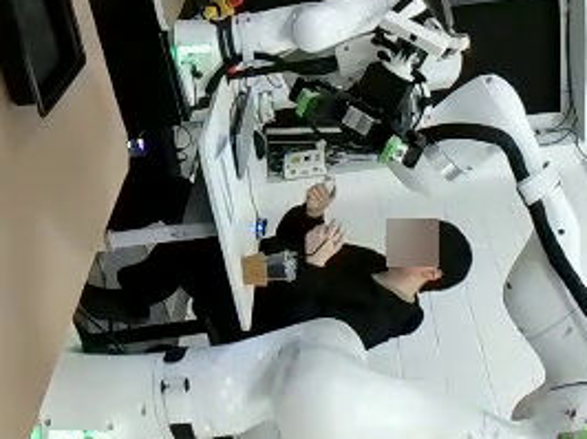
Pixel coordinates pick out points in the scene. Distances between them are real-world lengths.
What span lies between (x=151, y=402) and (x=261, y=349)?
14.6 cm

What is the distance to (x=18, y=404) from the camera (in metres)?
0.578

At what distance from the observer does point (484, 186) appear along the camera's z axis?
489.3 cm

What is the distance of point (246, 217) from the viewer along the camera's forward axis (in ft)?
7.706

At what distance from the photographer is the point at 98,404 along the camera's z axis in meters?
0.907

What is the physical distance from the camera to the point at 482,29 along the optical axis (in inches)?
189.49

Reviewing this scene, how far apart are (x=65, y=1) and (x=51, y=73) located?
75mm

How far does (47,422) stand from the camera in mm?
891

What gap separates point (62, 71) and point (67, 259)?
173 millimetres

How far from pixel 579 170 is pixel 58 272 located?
4546mm

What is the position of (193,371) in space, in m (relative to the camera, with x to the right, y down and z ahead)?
(-0.119, 0.179, 0.927)

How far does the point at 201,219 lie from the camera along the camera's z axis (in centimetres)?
220.8

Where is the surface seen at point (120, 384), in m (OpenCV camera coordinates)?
(-0.206, 0.195, 0.920)

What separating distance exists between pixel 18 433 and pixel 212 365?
381mm

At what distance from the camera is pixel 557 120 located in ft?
16.676

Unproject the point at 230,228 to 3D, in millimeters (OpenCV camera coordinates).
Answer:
(-169, 23, 2147)

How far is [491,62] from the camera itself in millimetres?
4942
